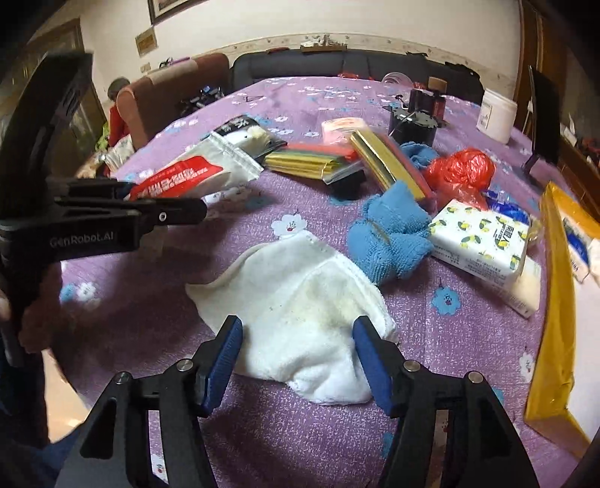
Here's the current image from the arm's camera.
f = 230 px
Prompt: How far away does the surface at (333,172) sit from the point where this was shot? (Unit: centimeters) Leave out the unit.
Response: 17.0

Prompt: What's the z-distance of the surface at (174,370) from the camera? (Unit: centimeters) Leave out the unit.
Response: 6.8

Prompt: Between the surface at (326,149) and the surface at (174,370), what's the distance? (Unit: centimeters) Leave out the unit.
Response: 19.8

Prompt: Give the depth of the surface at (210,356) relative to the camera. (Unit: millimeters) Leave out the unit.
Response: 79

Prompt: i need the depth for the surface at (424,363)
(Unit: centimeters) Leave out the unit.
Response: 10.3

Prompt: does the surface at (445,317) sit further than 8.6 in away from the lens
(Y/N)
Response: N.

